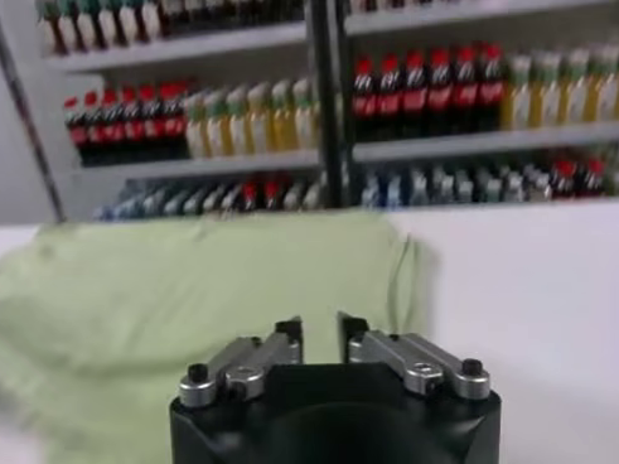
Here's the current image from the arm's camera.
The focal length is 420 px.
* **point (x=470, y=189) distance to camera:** 130 cm
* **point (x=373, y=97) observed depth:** 126 cm
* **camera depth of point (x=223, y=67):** 159 cm
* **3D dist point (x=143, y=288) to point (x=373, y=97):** 100 cm
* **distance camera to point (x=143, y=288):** 47 cm
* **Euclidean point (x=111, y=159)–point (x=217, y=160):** 41 cm
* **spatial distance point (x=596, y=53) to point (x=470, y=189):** 48 cm
